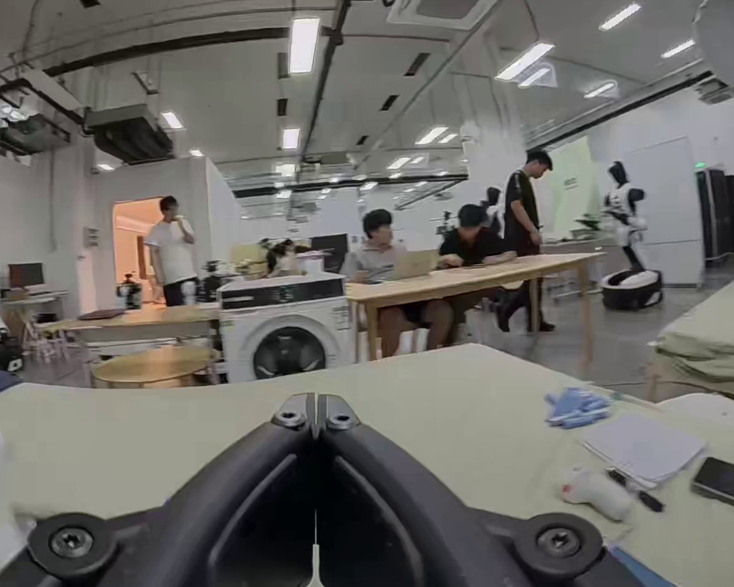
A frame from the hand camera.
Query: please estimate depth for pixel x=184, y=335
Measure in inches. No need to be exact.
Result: 62 in
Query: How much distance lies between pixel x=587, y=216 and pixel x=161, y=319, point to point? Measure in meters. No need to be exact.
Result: 4.10 m
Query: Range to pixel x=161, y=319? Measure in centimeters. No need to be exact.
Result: 150 cm
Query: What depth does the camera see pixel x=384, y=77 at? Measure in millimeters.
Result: 7610 mm
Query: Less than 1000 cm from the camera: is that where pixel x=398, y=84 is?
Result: Yes
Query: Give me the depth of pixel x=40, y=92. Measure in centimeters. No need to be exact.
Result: 262 cm
